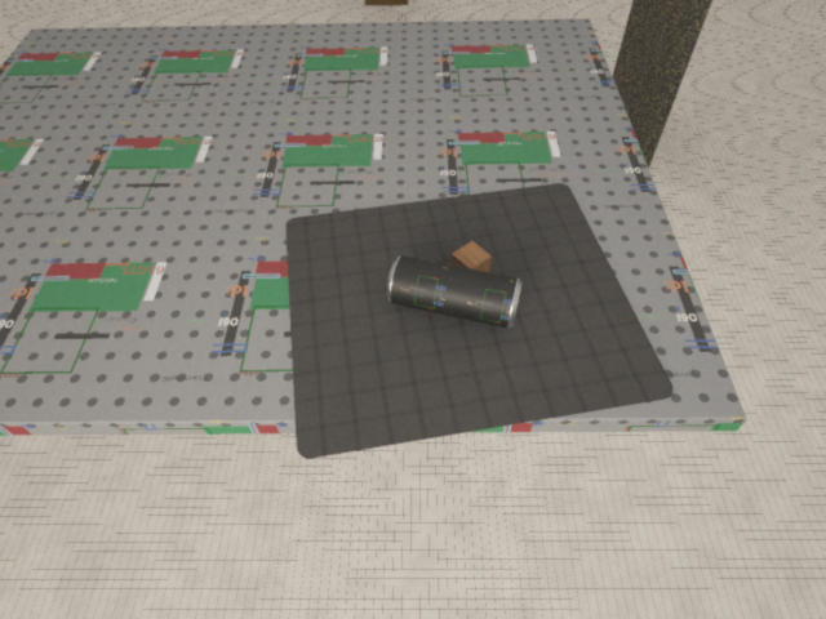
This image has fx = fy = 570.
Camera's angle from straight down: 38°
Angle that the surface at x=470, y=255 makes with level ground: 0°
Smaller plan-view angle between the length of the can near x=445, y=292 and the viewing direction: 73°
